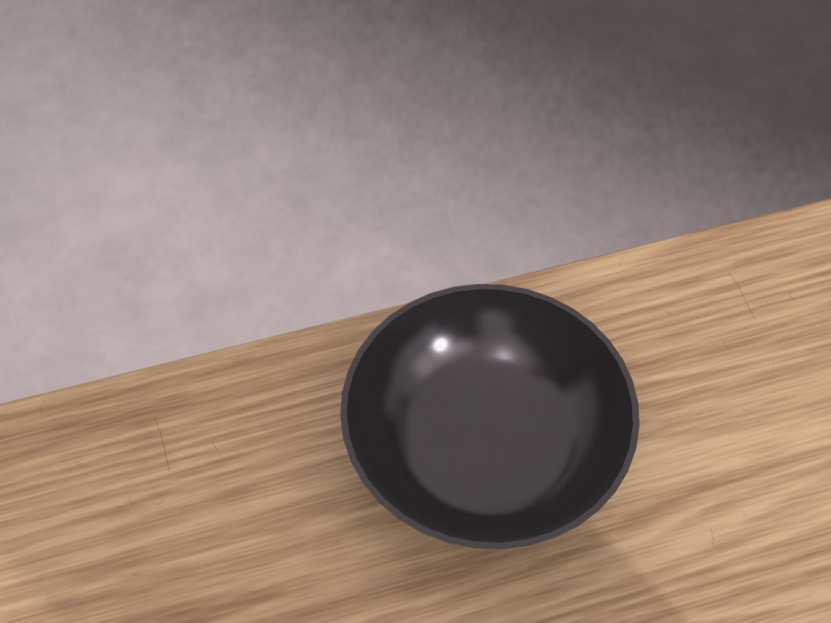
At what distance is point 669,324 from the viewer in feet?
2.371

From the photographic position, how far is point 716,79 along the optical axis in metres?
2.032

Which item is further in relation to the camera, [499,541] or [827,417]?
[827,417]

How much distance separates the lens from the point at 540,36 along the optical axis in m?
2.072

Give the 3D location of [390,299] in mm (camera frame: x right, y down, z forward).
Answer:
(-31, -15, 1836)

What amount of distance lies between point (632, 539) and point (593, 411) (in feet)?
0.202

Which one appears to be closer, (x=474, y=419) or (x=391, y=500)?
(x=391, y=500)

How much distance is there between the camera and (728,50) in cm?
206.0

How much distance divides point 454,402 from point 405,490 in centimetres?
5.6

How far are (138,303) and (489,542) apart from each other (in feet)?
4.174

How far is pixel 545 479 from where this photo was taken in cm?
67.3

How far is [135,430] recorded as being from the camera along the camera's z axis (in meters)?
0.690

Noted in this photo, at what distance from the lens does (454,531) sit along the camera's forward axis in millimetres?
643

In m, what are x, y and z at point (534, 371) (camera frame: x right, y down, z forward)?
(0.057, 0.029, 0.699)

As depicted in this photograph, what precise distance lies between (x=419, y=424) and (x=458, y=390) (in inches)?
1.04

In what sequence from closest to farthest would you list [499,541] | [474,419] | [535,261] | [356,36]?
1. [499,541]
2. [474,419]
3. [535,261]
4. [356,36]

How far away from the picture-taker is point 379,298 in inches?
72.34

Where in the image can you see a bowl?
(489, 416)
